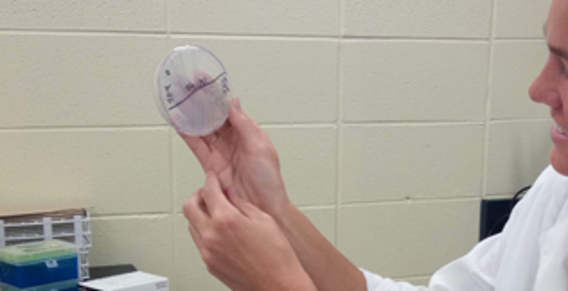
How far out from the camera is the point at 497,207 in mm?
2632

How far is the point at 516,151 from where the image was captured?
265cm

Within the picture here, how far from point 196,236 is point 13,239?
0.99 metres

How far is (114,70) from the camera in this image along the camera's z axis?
2326mm

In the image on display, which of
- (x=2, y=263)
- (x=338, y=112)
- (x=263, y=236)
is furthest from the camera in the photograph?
(x=338, y=112)

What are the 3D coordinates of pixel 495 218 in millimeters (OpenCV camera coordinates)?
(622, 213, 2628)

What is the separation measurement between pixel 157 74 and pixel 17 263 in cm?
78

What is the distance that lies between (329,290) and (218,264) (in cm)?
26

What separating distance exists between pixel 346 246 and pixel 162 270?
51 cm

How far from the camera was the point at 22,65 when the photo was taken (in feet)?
7.46

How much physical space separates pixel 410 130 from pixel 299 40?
407mm

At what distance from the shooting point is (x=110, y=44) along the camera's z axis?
2.32m

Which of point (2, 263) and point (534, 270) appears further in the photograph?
point (2, 263)

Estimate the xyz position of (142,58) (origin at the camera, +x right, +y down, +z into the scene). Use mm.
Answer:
(-346, -213, 2343)

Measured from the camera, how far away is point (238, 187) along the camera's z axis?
145 cm

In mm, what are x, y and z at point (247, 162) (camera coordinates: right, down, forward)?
(-56, 27, 1431)

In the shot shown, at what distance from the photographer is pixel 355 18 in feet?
8.13

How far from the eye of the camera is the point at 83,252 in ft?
7.27

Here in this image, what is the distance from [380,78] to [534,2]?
52 cm

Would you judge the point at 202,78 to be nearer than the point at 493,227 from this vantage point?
Yes

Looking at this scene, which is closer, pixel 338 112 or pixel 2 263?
pixel 2 263

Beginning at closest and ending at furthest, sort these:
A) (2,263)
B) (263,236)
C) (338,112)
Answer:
1. (263,236)
2. (2,263)
3. (338,112)

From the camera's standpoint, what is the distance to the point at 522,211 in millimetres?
1450
